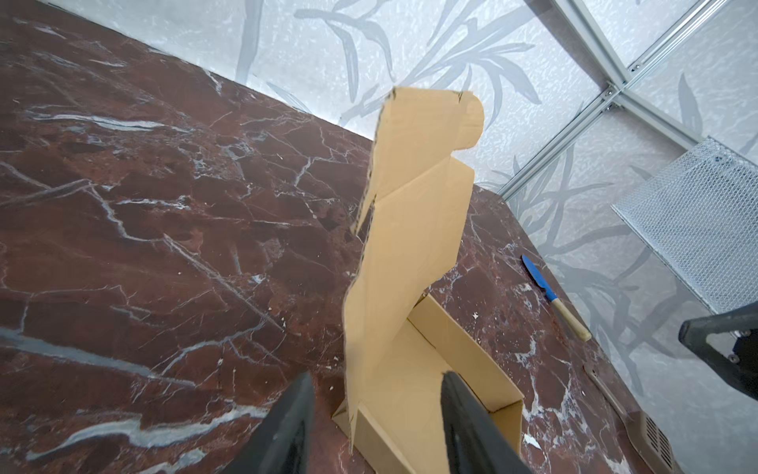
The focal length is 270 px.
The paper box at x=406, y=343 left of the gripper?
nope
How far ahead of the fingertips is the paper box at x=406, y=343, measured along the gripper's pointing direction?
6.8 in
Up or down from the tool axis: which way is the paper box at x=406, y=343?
down
